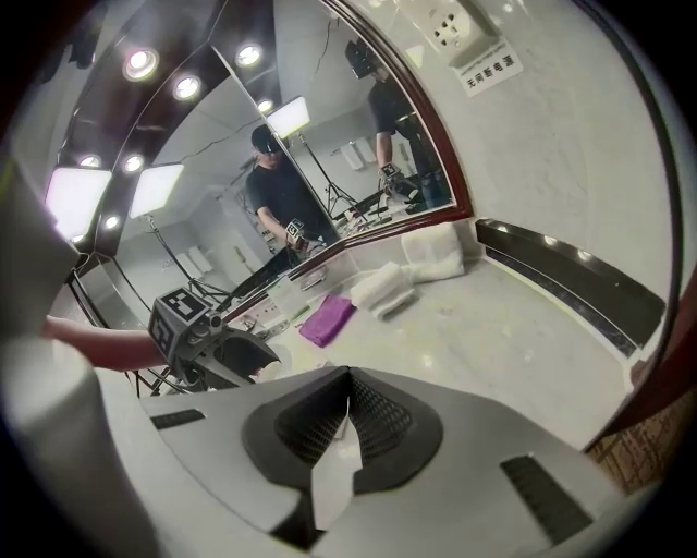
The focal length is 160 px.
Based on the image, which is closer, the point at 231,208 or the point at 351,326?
the point at 351,326

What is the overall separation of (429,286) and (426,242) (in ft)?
0.32

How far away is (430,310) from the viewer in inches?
11.81

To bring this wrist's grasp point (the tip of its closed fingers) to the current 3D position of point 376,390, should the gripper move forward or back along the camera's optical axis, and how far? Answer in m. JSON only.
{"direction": "back", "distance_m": 0.037}

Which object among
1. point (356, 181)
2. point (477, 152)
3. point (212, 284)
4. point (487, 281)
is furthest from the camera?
point (356, 181)

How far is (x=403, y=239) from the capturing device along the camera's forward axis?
0.37m

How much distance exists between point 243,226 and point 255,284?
84.6 centimetres

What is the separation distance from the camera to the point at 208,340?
7.35 inches

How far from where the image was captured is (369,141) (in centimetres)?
181.1

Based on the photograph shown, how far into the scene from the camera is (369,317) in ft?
1.25

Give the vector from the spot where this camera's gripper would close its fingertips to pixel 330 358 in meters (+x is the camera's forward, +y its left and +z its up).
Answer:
(0.231, 0.037, -0.111)

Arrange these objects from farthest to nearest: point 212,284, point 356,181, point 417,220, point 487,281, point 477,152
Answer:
point 356,181 → point 212,284 → point 417,220 → point 487,281 → point 477,152

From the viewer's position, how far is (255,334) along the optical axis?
53.8 cm

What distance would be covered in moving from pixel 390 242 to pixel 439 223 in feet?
0.46

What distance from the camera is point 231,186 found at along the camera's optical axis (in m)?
1.78

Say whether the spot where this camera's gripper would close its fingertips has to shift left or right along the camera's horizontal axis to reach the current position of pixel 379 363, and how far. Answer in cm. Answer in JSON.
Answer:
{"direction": "right", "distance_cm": 5.8}

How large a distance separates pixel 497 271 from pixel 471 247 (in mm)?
85

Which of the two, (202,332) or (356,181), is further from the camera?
(356,181)

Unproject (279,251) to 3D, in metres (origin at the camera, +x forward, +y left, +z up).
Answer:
(2.612, 1.199, 0.526)

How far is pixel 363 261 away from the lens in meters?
0.54

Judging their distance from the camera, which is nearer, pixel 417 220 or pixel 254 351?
pixel 254 351

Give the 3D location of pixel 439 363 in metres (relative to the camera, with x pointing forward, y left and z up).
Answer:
(0.212, -0.131, -0.120)

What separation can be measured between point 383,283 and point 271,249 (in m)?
2.54

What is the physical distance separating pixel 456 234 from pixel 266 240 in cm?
268.4

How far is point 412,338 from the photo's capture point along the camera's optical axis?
10.77 inches

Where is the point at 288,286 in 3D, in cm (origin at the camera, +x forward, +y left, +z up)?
(55.4, 21.9, -1.3)

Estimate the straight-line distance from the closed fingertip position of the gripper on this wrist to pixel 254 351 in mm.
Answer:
205
